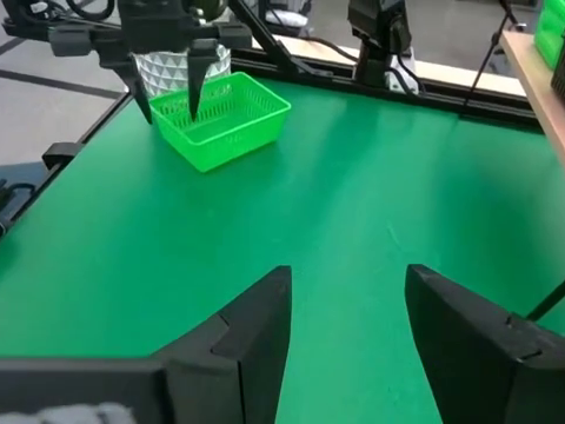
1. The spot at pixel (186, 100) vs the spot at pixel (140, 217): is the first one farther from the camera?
Yes
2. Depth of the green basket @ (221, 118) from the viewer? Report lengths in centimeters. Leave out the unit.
55.8
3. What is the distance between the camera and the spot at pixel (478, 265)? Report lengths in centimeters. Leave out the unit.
40.5
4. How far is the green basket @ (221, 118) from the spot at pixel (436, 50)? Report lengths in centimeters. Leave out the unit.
302.9
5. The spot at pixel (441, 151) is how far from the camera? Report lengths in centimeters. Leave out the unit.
55.2
